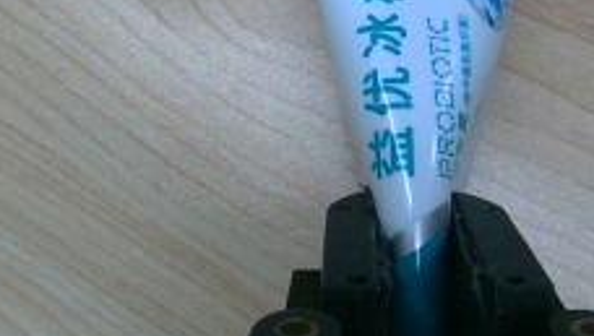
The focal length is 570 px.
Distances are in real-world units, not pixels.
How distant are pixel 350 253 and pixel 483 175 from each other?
0.169ft

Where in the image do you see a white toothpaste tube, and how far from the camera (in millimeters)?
[410,48], 91 millimeters

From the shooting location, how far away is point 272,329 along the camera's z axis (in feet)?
0.234

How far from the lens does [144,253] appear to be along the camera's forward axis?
0.420 ft

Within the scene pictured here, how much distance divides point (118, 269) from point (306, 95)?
0.186 feet

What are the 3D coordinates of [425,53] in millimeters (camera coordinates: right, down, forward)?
(21, -18, 90)

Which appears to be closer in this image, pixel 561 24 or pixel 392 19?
pixel 392 19

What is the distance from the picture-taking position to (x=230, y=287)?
0.125 metres

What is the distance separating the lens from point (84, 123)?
13.4 cm

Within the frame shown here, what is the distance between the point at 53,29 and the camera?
5.41 inches

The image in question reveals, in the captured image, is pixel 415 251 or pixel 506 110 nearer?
pixel 415 251

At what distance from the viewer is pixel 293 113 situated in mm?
128

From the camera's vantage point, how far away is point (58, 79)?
13.6 centimetres

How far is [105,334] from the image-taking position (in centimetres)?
12.7

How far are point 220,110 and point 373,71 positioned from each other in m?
0.049

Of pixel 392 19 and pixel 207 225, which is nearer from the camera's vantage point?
pixel 392 19

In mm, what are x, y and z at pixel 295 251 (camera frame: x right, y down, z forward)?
(0, 18, 124)

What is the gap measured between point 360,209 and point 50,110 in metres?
0.079
